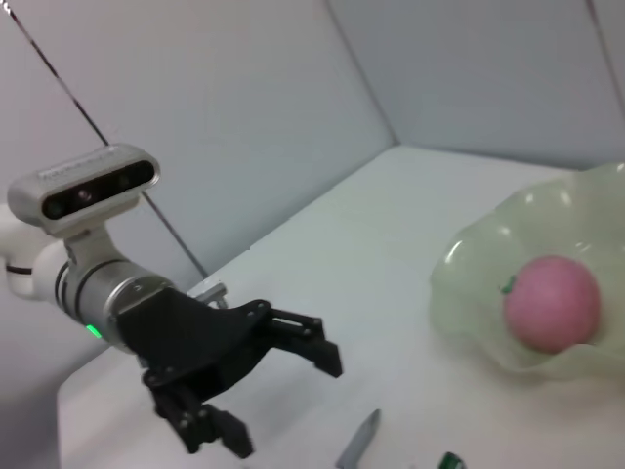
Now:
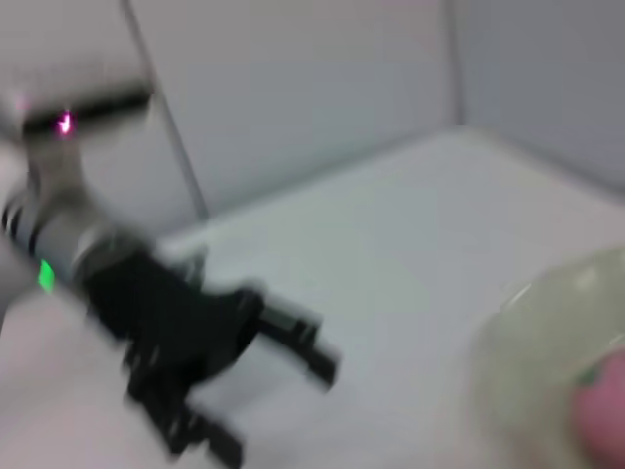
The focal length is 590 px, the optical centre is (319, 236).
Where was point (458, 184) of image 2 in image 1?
[405, 185]
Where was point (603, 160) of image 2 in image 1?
[509, 133]
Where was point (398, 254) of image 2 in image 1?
[367, 253]
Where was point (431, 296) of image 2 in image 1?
[397, 277]
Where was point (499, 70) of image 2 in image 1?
[412, 85]
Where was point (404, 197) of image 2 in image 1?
[364, 208]
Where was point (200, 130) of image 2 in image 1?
[181, 200]
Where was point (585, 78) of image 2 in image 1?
[474, 73]
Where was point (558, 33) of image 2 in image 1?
[443, 44]
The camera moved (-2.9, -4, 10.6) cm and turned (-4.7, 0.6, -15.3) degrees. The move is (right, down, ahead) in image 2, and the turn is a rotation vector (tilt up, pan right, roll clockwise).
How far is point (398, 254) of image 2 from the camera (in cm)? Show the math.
Match in image 1: (367, 253)
Lens distortion: small
With the camera's turn undone = (367, 253) rotated by (4.7, -0.6, 15.3) degrees = (361, 216)
Shift in y = 216 - 254 = -38 px
Pixels from centre = 216 - 236 = -20 px
Depth = (focal length × move down - pixels from centre × move ahead) / shift = (590 × (-4) - (-20) × 10.6) / (-38) = (-2360 - (-212)) / (-38) = -2148 / (-38) = 56.5 cm
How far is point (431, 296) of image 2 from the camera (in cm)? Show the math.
Match in image 1: (397, 277)
Lens distortion: small
With the camera's turn undone = (397, 277) rotated by (4.7, -0.6, 15.3) degrees = (383, 247)
Shift in y = 247 - 296 = -49 px
Pixels from centre = 247 - 236 = 11 px
Depth = (focal length × move down - pixels from centre × move ahead) / shift = (590 × (-4) - 11 × 10.6) / (-49) = (-2360 - 116.6) / (-49) = -2476.6 / (-49) = 50.5 cm
